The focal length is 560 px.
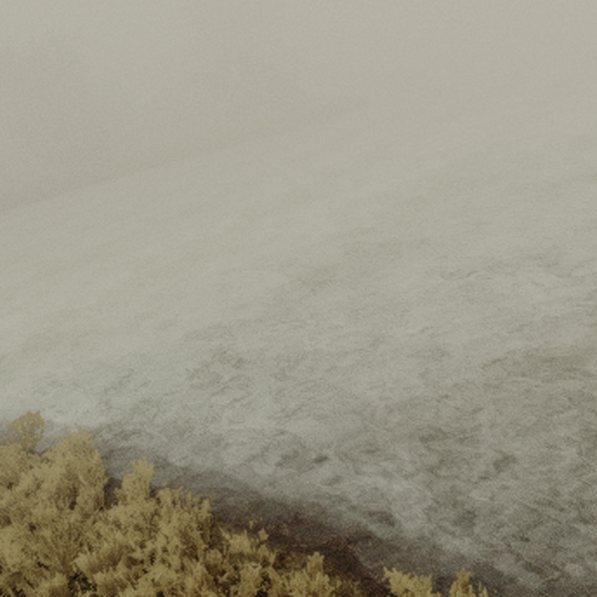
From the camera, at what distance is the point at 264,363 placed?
27.7ft

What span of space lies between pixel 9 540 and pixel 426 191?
13902 mm

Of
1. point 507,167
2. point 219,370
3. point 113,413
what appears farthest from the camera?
point 507,167

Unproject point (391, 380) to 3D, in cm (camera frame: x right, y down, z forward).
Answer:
(110, 99, 733)

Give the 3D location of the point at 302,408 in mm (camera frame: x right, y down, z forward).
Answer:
(6, 1330, 7137)

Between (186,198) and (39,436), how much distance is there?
21117 mm

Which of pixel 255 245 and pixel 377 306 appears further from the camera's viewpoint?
pixel 255 245

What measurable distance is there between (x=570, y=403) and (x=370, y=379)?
217cm

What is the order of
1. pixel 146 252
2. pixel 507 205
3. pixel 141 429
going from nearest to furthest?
pixel 141 429 → pixel 507 205 → pixel 146 252

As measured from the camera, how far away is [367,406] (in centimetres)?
691

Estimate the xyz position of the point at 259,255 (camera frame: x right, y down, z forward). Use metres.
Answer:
(-1.05, -1.12, 14.11)

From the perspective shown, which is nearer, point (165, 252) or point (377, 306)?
point (377, 306)

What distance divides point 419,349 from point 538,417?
1968 mm

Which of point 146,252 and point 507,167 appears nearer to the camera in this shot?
point 507,167

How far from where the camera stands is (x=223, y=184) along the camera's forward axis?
94.4 feet

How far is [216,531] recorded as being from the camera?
5.32 meters

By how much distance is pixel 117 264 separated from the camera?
1736 centimetres

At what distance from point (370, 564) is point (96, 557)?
2350mm

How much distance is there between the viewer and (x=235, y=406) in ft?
24.5

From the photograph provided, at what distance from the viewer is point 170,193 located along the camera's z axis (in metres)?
30.3

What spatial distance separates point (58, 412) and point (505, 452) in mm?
6148
